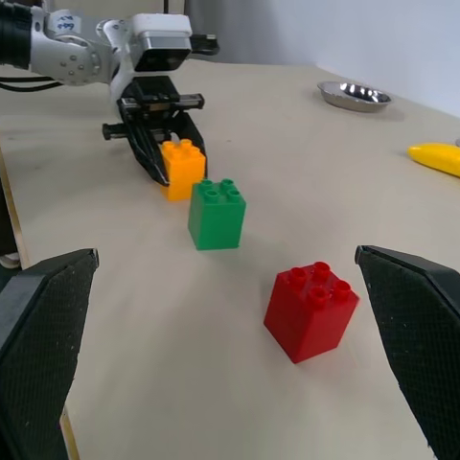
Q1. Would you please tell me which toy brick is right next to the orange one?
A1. The green brick is next to the orange one.

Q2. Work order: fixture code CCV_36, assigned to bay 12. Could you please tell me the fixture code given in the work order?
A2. The fixture code is CCV_36.

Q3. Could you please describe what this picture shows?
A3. A robot arm's gripper is at an orange toy brick on a pale tabletop, with green and red bricks, a shiny metal dish and a yellow object also on the table, and two dark gripper fingers at the edges of the view.

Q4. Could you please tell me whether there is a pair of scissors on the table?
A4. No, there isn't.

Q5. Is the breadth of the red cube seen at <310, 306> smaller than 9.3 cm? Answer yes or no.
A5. Yes

